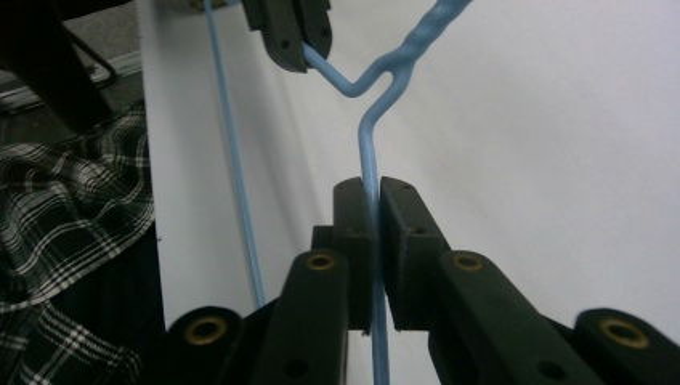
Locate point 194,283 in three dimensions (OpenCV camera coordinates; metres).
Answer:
(-0.093, 0.059, 0.224)

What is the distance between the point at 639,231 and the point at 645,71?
0.426 ft

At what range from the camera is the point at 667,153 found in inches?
9.05

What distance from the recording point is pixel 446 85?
266mm

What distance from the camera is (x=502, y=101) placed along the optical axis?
257mm

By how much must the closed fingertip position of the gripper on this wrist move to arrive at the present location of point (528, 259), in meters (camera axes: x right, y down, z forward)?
(0.106, 0.034, 0.098)

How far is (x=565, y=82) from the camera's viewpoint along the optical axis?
0.26 metres

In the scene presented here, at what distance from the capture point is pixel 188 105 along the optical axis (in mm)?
279

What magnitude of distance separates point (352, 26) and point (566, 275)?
0.805 feet

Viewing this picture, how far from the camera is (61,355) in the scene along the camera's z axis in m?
0.23

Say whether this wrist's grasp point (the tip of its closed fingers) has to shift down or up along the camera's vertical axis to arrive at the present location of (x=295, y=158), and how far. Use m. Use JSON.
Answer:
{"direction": "up", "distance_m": 0.031}

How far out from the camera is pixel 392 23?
29.5 centimetres

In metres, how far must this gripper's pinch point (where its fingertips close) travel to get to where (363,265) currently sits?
0.04

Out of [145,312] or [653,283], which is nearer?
[653,283]

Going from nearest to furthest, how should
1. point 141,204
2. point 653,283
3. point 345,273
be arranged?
point 345,273 < point 653,283 < point 141,204

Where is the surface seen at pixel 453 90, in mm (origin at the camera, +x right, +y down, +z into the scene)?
(86, -77, 264)

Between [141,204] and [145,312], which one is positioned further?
[141,204]

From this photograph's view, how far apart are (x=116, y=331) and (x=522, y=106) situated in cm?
34.4

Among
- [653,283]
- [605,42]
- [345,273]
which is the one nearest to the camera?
[345,273]

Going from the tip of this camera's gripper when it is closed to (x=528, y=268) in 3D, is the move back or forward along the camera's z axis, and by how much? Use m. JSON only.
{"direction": "forward", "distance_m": 0.096}

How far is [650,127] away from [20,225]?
18.38 inches

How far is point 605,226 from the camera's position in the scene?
0.21 meters

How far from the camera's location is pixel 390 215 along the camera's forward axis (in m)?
0.09

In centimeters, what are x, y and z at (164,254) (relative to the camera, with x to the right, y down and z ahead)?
(-11.7, 4.2, 23.3)

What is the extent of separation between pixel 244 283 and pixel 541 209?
0.641ft

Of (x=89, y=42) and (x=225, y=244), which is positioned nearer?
(x=225, y=244)
